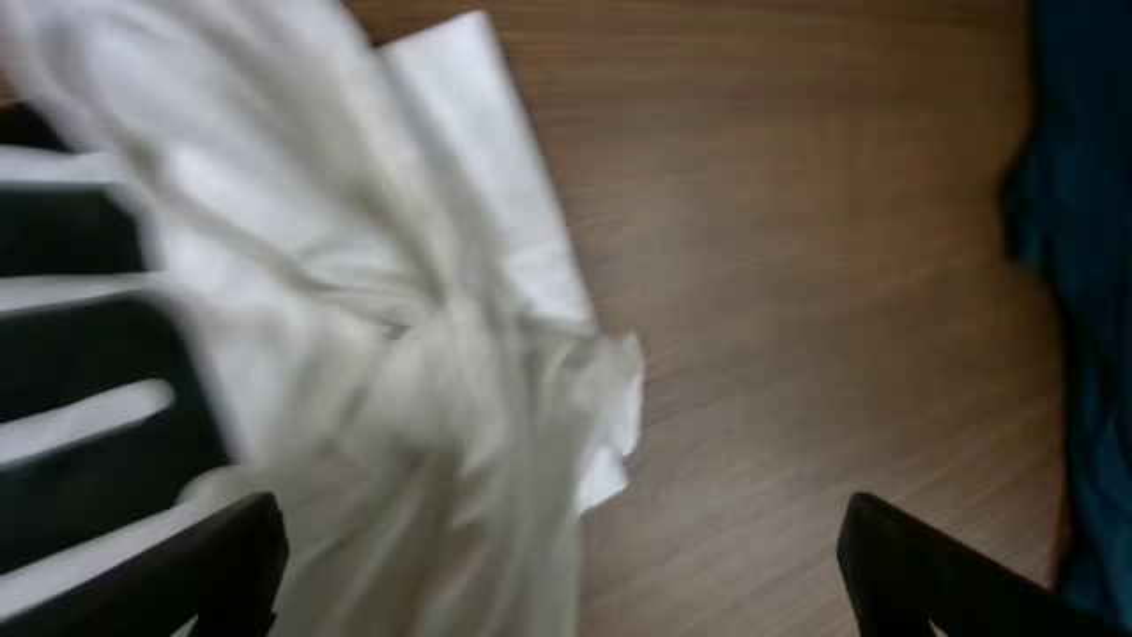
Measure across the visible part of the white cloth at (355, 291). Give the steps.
Actual span ~ 12.4 cm
Opposite edges: (200, 354), (557, 210)
Apparent span = sqrt((557 - 200)**2 + (354 - 210)**2) = 385 px
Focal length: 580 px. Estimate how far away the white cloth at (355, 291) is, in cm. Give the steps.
Distance = focal length * actual span / apparent span = 580 * 12.4 / 385 = 18.7 cm
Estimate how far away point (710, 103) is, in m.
0.247
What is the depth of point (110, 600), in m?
0.061
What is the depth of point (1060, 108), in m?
0.368
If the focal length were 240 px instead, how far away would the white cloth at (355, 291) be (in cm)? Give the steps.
Distance = focal length * actual span / apparent span = 240 * 12.4 / 385 = 7.7 cm
